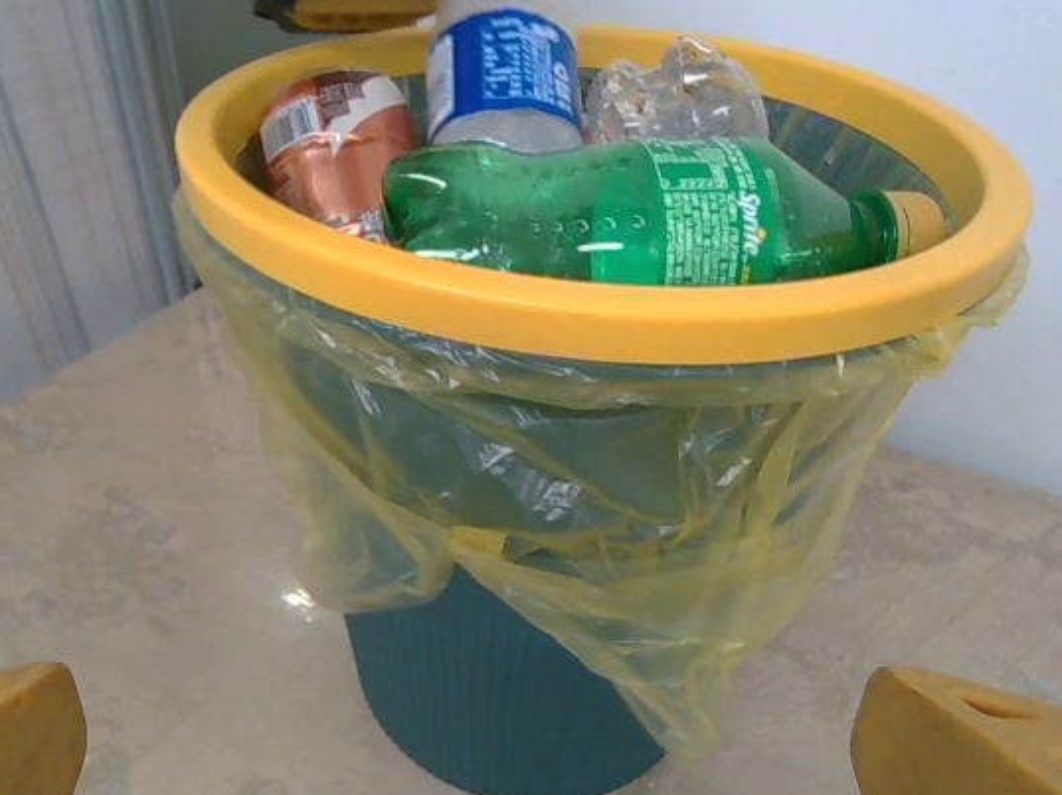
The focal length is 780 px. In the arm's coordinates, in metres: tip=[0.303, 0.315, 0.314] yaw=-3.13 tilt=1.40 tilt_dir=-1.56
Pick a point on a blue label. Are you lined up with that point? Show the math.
Blue label: pixel (503, 60)
Where the gripper would land, going straight down: below the picture
Gap right in the picture ≈ 0.012 m
Gap up in the picture ≈ 0.238 m
Picture right, in the arm's axes = (cos(yaw), sin(yaw)) = (cos(-3.13), sin(-3.13)) = (-1.000, -0.012)
Picture up, in the arm's axes = (-sin(yaw), cos(yaw)) = (0.012, -1.000)
Move = gap right · picture right + gap up · picture up = 0.012 · (-1.000, -0.012) + 0.238 · (0.012, -1.000) = (-0.009, -0.238) m
New position = tip + move = (0.303, 0.315) + (-0.009, -0.238) = (0.294, 0.077) m
Length of the move = √((-0.009)² + (-0.238)²) = 0.238 m
Lined up (within 0.02 m)? 0.238 ≥ 0.02, so no
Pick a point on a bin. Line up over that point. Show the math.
Bin: pixel (570, 491)
Where the gripper would land, going straight down: below the picture
Gap right in the picture ≈ 0.028 m
Gap up in the picture ≈ 0.107 m
Picture right, in the arm's axes = (cos(yaw), sin(yaw)) = (cos(-3.13), sin(-3.13)) = (-1.000, -0.012)
Picture up, in the arm's axes = (-sin(yaw), cos(yaw)) = (0.012, -1.000)
Move = gap right · picture right + gap up · picture up = 0.028 · (-1.000, -0.012) + 0.107 · (0.012, -1.000) = (-0.027, -0.107) m
New position = tip + move = (0.303, 0.315) + (-0.027, -0.107) = (0.276, 0.208) m
Length of the move = √((-0.027)² + (-0.107)²) = 0.110 m
Already lined up (within 0.02 m)? 0.110 ≥ 0.02, so no
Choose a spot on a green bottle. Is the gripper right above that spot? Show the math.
Green bottle: pixel (724, 210)
Where the gripper would land, going straight down: below the picture
Gap right in the picture ≈ 0.063 m
Gap up in the picture ≈ 0.130 m
Picture right, in the arm's axes = (cos(yaw), sin(yaw)) = (cos(-3.13), sin(-3.13)) = (-1.000, -0.012)
Picture up, in the arm's axes = (-sin(yaw), cos(yaw)) = (0.012, -1.000)
Move = gap right · picture right + gap up · picture up = 0.063 · (-1.000, -0.012) + 0.130 · (0.012, -1.000) = (-0.061, -0.131) m
New position = tip + move = (0.303, 0.315) + (-0.061, -0.131) = (0.242, 0.184) m
Length of the move = √((-0.061)² + (-0.131)²) = 0.145 m
Lined up (within 0.02 m)? 0.145 ≥ 0.02, so no
